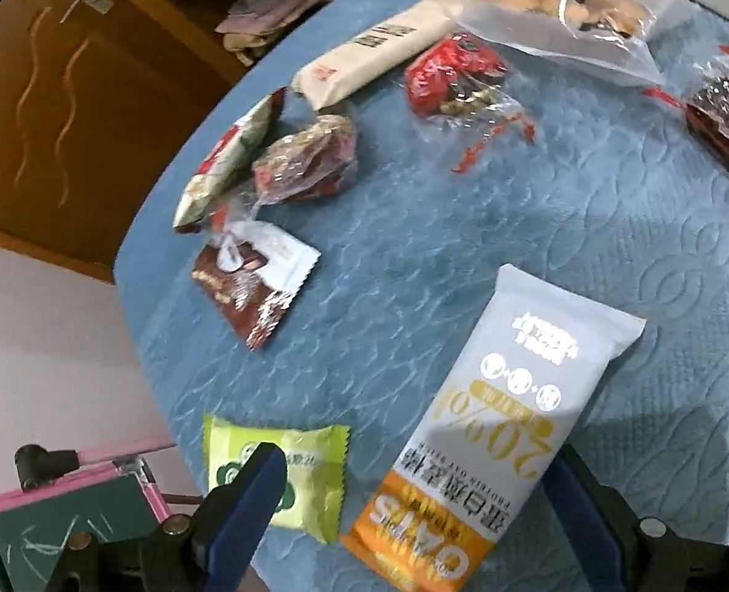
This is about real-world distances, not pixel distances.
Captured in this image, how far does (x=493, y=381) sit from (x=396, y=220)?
0.09 m

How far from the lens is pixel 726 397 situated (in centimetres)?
9.1

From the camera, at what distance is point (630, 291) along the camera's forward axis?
0.398 feet

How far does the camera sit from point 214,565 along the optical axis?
0.06m

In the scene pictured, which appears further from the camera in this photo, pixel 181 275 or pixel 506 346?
pixel 181 275

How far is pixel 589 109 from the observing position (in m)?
0.15

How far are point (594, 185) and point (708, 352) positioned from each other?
0.282 ft

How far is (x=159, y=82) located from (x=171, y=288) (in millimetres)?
1132

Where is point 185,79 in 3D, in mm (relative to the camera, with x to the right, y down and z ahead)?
(-608, -736, 1005)

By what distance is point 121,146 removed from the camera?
993 mm

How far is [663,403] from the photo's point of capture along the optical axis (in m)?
0.10

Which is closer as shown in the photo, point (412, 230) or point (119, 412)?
point (412, 230)

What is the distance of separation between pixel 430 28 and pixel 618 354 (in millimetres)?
210

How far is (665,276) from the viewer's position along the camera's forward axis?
116mm

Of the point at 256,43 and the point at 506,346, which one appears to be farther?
the point at 256,43

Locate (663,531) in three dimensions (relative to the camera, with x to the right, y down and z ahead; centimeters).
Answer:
(6.7, 5.1, 5.2)

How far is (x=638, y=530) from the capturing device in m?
0.06

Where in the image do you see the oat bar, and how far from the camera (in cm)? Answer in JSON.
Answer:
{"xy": [499, 442], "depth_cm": 11.3}
